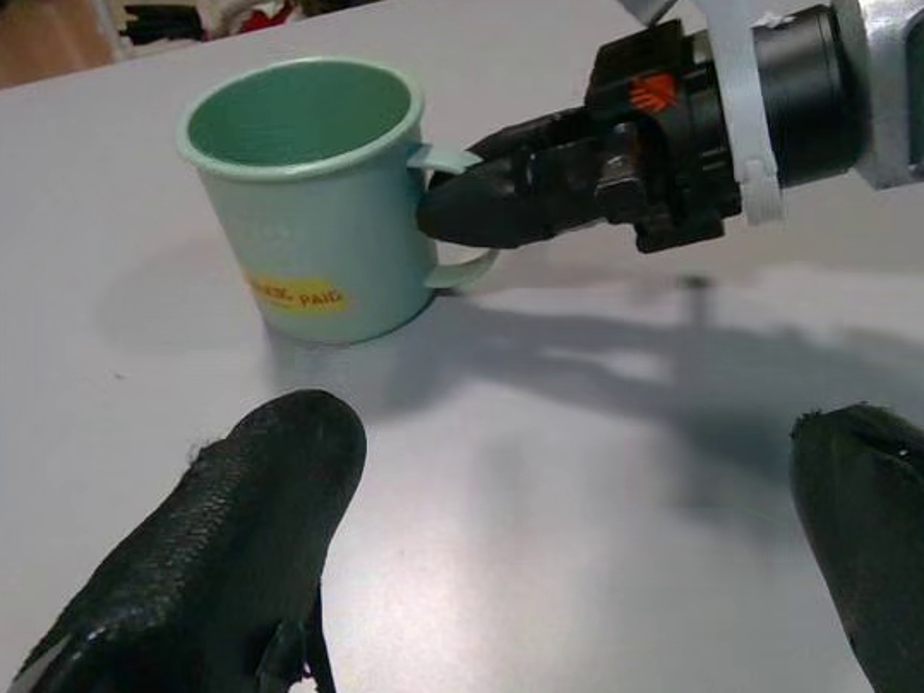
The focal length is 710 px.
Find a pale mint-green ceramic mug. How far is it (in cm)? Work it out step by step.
Pixel: (292, 134)
Endpoints: (283, 63), (410, 316)
Size in the image = √((410 − 283)² + (316 − 63)²) = 283 px
Physical size ≈ 11.2 cm
Depth = focal length × physical size / size in the image = 710 × 11.2 / 283 = 28.1 cm
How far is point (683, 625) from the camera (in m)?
0.20
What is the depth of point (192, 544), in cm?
6.5
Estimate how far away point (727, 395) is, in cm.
25.8
